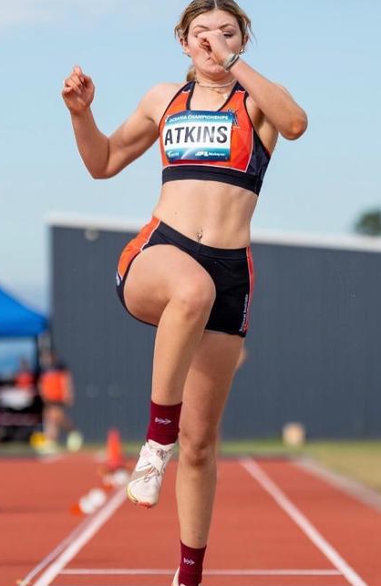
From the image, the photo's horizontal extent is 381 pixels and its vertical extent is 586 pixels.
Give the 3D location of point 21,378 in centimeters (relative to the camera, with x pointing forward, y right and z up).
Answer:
(3293, -361, -183)

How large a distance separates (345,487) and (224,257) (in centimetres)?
1354

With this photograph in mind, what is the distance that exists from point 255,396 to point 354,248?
15.6ft

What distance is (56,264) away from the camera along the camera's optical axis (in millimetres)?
37372

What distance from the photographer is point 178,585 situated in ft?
18.7

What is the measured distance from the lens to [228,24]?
5431mm

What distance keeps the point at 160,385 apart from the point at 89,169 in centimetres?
99

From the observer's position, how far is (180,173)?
5.41m

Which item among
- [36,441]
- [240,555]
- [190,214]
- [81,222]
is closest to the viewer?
[190,214]

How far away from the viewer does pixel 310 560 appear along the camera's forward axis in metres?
10.1

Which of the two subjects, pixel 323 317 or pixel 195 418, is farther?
pixel 323 317

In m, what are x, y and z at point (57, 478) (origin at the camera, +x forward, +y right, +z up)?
(20.97, -1.81, -2.54)

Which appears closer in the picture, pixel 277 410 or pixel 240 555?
pixel 240 555

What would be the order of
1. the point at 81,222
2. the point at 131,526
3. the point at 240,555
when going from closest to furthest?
the point at 240,555
the point at 131,526
the point at 81,222

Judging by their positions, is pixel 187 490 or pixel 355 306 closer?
pixel 187 490

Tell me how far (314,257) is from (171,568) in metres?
29.9

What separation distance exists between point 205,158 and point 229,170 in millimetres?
94

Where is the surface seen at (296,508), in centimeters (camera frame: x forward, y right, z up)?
(1510, 105, -212)

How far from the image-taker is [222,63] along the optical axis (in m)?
5.31

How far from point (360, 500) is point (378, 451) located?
1501 centimetres

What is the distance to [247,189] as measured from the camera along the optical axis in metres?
5.40

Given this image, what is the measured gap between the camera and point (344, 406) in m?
39.3

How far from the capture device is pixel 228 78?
5527 millimetres
